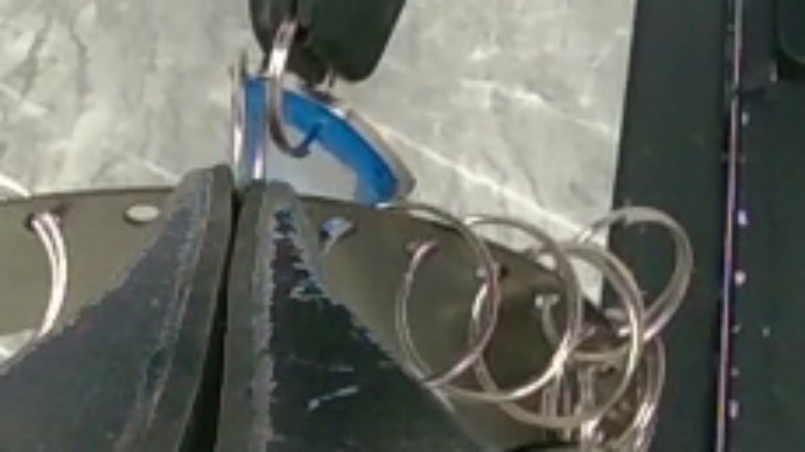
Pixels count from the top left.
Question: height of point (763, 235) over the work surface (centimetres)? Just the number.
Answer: 0.0

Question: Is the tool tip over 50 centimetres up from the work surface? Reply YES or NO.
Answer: NO

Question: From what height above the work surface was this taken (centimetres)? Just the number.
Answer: 35.5

